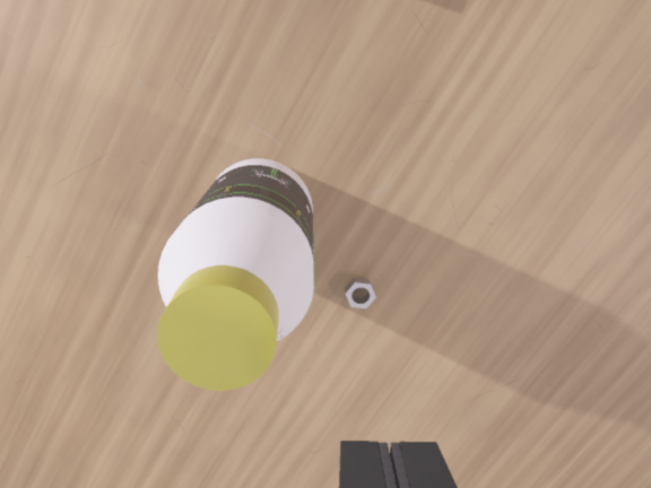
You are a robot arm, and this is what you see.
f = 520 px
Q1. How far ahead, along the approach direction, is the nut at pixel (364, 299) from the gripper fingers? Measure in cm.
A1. About 12.3 cm

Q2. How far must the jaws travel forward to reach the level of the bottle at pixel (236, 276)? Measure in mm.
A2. About 14 mm

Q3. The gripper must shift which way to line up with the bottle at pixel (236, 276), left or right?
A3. Left

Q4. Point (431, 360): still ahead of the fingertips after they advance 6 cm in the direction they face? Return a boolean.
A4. True

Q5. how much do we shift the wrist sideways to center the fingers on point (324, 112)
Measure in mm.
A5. Left: 14 mm

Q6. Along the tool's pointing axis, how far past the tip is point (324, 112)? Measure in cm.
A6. About 12.4 cm

